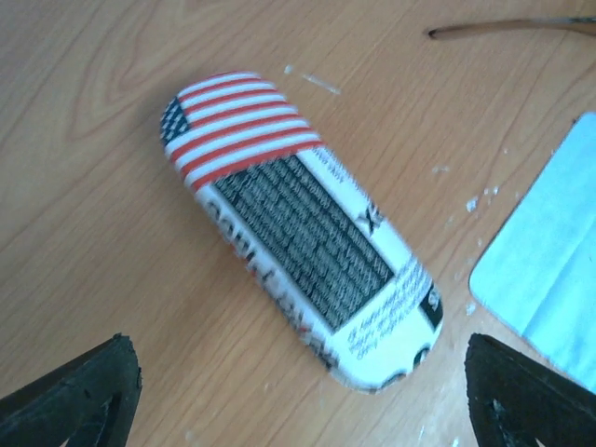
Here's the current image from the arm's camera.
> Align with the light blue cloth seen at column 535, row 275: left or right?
For the light blue cloth seen at column 535, row 275, it's right.
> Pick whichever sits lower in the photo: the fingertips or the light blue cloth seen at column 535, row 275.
In the photo, the fingertips appear lower than the light blue cloth seen at column 535, row 275.
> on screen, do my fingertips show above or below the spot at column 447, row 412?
In the image, the fingertips are above the spot at column 447, row 412.
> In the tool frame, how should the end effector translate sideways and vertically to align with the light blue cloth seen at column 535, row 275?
Aligning the claw with the light blue cloth seen at column 535, row 275 in gripper coordinates takes 12.8 centimeters right and 3.6 centimeters down.
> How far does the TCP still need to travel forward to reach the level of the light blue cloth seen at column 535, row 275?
Roughly 9.7 centimeters ahead of the tips.
